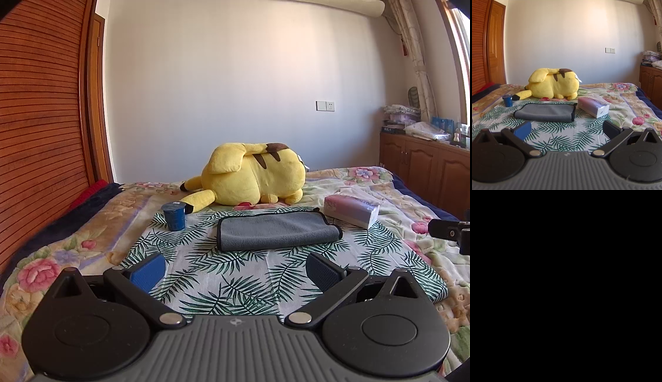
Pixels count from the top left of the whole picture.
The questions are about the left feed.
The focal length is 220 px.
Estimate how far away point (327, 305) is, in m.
0.07
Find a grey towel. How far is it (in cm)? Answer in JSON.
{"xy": [276, 230], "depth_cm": 52.1}
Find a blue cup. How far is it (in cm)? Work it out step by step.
Pixel: (174, 216)
Edge pixels: (173, 202), (174, 231)
Size in pixels = √((174 - 173)² + (231 - 202)²) = 29 px
True size ≈ 7.8 cm
Depth = focal length × true size / size in pixels = 220 × 7.8 / 29 = 59.2 cm
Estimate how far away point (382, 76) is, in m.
1.42
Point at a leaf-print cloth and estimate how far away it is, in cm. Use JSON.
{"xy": [235, 282], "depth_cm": 36.5}
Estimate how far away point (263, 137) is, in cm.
167.0
